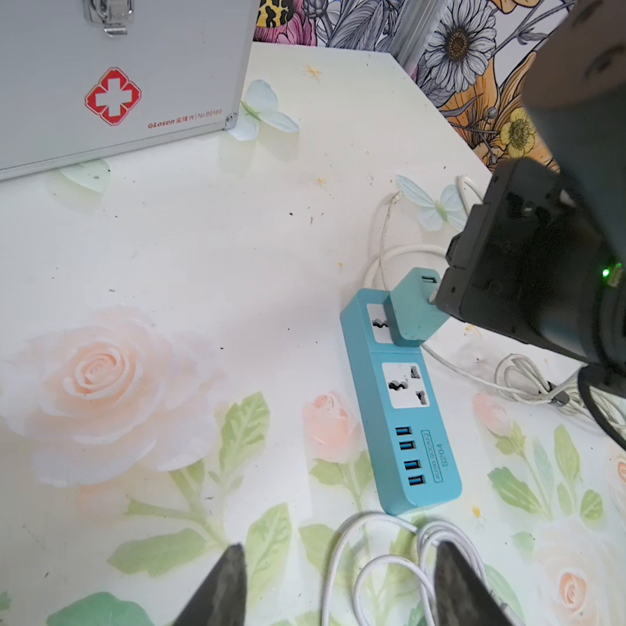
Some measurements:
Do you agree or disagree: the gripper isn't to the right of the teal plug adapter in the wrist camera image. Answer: agree
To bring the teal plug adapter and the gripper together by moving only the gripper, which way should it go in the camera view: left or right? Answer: right
